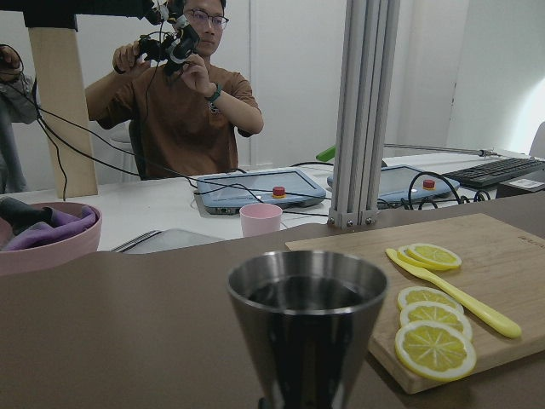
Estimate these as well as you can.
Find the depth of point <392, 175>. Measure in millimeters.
1120
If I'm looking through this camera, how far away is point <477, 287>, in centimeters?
40.2
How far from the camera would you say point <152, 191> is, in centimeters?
106.2
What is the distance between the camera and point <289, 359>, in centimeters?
10.4
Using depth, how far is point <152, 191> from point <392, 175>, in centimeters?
66.6
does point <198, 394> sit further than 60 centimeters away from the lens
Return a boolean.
false
